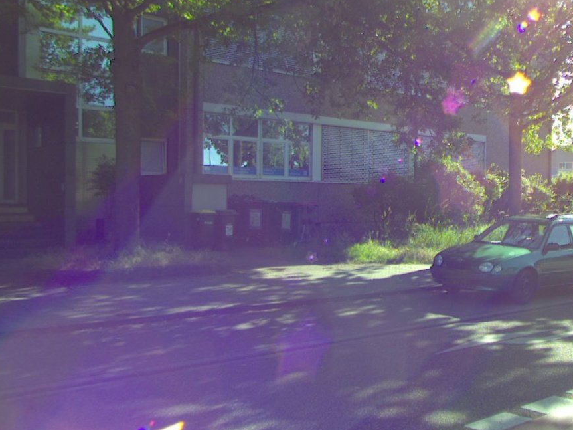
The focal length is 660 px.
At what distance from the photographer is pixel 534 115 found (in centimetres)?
1969

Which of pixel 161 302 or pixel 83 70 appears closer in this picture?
pixel 161 302

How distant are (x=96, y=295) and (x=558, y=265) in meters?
7.46

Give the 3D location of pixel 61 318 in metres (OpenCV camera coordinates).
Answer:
(-2.71, 1.21, 8.27)

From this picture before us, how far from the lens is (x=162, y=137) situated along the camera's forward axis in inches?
860

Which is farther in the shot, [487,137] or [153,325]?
[487,137]

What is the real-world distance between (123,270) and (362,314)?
4307 millimetres

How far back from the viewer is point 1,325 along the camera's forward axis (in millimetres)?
7712

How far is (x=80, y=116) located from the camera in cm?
1981

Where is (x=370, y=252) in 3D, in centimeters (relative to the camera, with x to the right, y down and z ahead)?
(205, 87, 1588)

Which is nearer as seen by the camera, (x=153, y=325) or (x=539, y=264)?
(x=153, y=325)

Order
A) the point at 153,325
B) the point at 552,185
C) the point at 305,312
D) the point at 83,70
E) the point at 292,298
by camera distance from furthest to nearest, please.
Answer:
the point at 552,185 → the point at 83,70 → the point at 292,298 → the point at 305,312 → the point at 153,325

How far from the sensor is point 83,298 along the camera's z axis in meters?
9.58

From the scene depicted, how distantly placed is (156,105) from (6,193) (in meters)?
5.03

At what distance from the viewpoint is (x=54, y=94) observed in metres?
16.6

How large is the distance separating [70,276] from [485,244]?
6.85 m

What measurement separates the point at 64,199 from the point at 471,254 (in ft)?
32.4

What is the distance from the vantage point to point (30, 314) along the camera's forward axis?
27.6 ft

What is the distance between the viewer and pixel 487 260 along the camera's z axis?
34.4 ft

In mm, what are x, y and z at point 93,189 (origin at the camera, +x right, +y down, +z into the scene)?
(-5570, -736, 19779)

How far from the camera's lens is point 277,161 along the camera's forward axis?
26605 millimetres

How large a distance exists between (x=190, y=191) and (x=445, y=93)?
8425mm

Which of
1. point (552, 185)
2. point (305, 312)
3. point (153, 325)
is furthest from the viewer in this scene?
point (552, 185)
